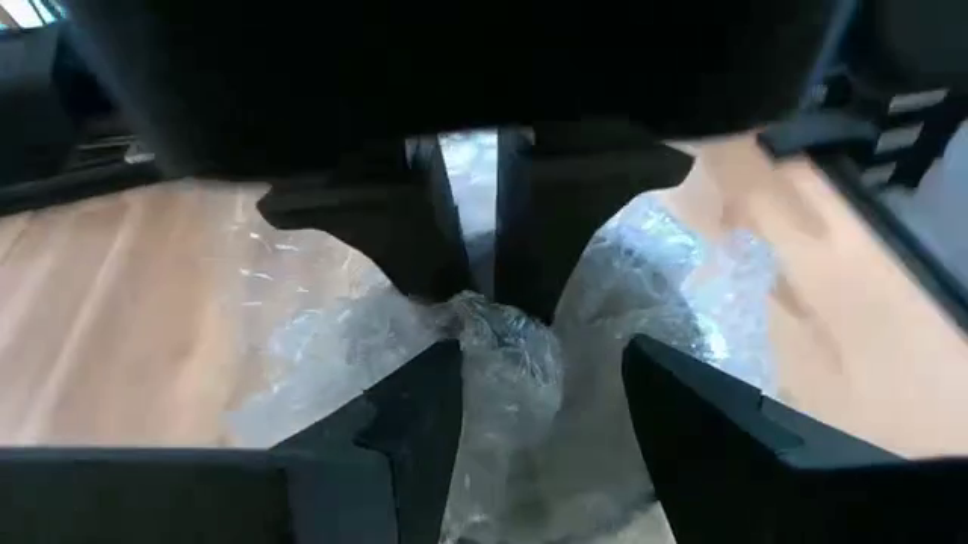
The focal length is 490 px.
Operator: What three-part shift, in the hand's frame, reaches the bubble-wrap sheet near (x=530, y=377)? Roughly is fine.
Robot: 0 millimetres left; 7 millimetres down; 6 millimetres forward
